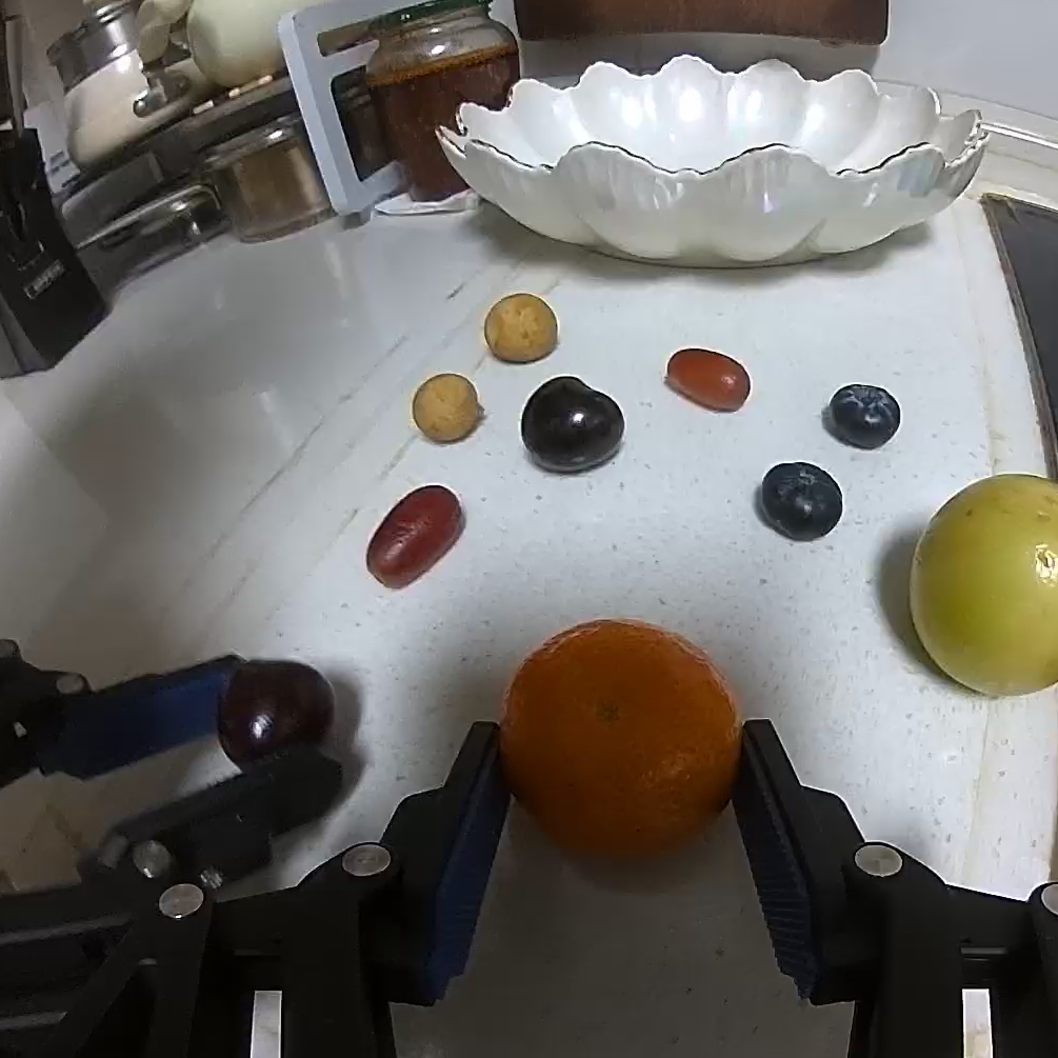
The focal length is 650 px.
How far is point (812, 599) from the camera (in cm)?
15.5
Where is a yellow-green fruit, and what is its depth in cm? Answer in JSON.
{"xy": [1012, 583], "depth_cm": 10.8}
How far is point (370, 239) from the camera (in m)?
0.359
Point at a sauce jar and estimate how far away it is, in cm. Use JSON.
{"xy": [442, 90], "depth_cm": 30.8}
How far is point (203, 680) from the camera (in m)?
0.123
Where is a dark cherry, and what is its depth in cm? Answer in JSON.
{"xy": [571, 423], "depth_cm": 17.8}
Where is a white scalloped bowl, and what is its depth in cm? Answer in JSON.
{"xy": [704, 153], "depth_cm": 36.2}
